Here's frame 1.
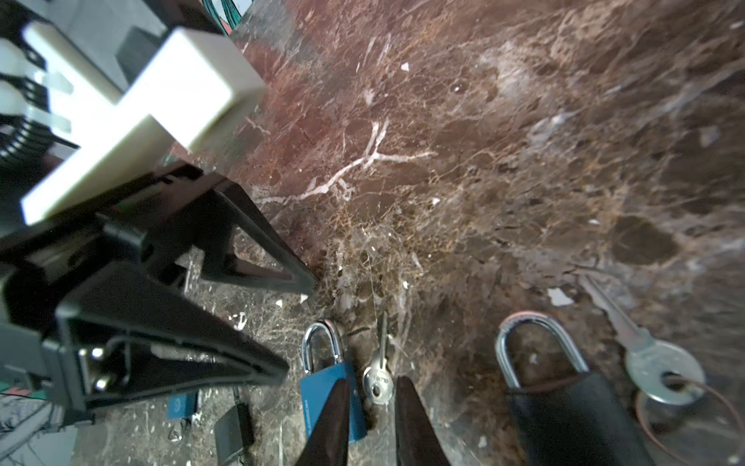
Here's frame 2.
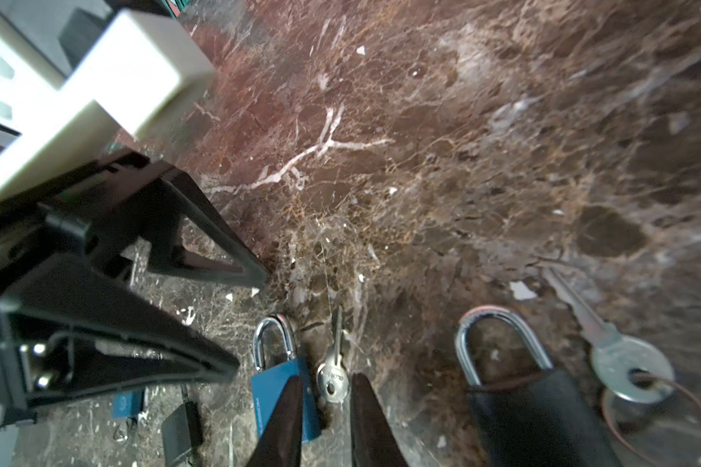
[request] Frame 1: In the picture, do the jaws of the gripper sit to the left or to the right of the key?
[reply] Left
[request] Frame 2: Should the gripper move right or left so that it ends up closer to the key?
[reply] Right
